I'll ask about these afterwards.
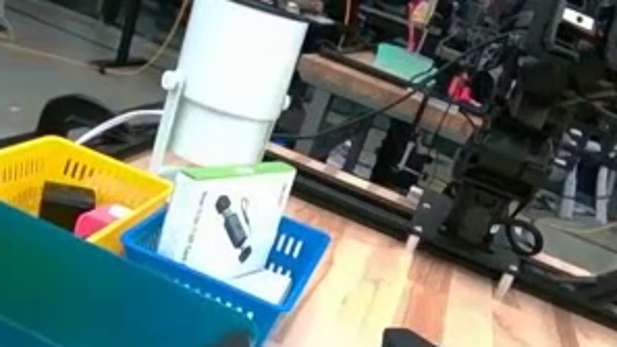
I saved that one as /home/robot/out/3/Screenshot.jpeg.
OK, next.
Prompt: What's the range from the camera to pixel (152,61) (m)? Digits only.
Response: 4.88

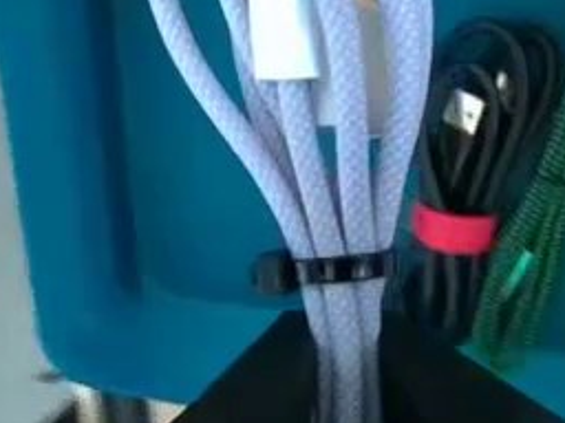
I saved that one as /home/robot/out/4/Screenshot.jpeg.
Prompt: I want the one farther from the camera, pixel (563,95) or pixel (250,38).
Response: pixel (563,95)

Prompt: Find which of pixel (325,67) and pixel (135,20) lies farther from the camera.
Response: pixel (135,20)

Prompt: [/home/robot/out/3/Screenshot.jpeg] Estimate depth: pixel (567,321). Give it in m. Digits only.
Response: 0.72

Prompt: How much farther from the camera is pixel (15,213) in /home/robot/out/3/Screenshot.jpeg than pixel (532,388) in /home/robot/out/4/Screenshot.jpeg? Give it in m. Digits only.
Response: 0.11

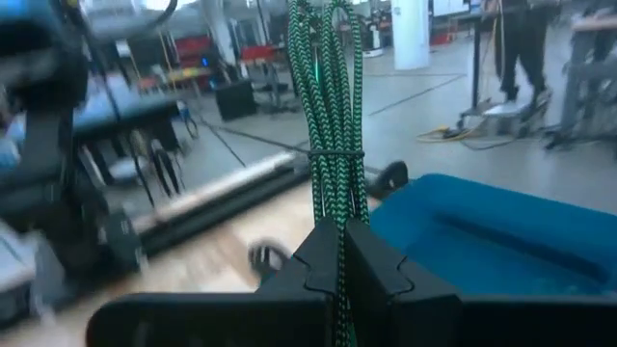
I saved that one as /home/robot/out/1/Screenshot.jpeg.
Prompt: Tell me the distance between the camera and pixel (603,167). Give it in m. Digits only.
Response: 2.09

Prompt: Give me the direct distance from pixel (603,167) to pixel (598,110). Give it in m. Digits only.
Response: 0.56

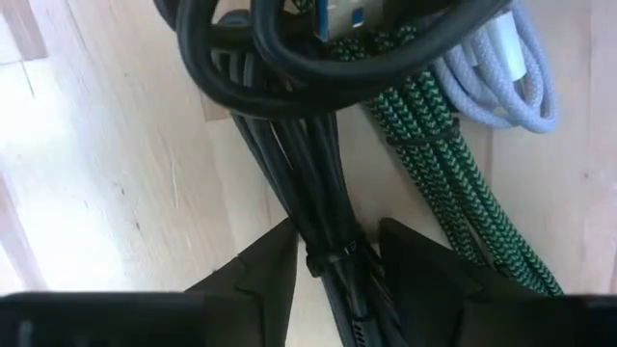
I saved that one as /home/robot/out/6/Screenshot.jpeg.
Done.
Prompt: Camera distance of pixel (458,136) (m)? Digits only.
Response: 0.08

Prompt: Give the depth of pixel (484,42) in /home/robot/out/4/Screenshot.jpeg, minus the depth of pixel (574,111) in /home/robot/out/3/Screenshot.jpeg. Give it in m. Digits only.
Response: -0.40

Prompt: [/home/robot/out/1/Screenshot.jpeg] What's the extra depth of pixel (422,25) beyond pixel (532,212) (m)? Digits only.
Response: 3.95

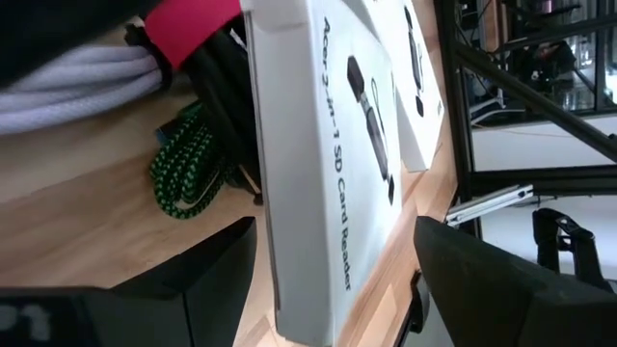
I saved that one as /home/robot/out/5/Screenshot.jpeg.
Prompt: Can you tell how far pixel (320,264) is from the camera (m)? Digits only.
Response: 0.07

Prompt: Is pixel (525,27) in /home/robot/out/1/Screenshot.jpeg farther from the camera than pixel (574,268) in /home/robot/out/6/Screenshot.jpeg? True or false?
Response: true

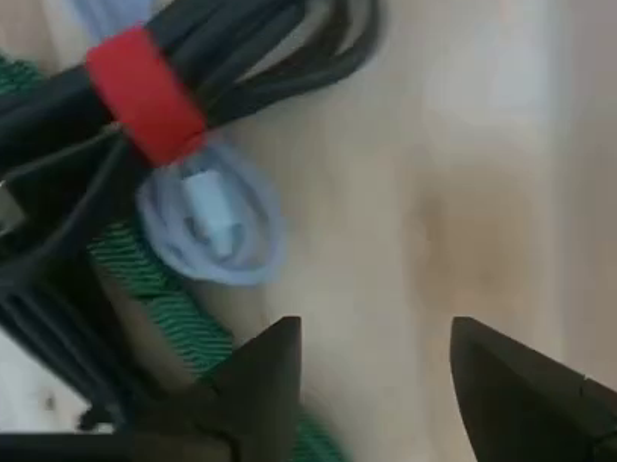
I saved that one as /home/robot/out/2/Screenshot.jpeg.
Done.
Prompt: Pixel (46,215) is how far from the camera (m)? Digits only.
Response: 0.11

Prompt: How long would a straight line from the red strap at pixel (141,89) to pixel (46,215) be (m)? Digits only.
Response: 0.03

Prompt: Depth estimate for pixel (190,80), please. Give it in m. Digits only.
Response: 0.10

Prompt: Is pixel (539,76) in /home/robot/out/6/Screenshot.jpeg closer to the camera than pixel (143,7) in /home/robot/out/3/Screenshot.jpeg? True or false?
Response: true

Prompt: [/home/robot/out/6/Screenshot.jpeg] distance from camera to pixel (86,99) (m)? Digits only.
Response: 0.08

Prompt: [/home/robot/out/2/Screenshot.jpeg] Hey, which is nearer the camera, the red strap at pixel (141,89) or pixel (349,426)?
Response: red strap at pixel (141,89)

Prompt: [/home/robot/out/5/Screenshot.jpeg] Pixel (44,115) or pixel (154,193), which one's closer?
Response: pixel (44,115)

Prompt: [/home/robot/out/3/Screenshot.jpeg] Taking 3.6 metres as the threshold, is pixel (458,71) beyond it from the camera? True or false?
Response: false

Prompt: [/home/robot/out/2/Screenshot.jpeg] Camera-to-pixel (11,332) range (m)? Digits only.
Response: 0.13

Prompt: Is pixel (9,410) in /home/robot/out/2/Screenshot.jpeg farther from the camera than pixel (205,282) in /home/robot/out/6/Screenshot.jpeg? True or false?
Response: true

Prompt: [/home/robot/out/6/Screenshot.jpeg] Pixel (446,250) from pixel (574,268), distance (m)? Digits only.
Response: 0.05

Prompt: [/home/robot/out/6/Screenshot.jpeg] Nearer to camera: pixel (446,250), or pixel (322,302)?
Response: pixel (446,250)

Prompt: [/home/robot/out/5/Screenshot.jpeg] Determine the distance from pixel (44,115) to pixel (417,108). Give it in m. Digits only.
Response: 0.18

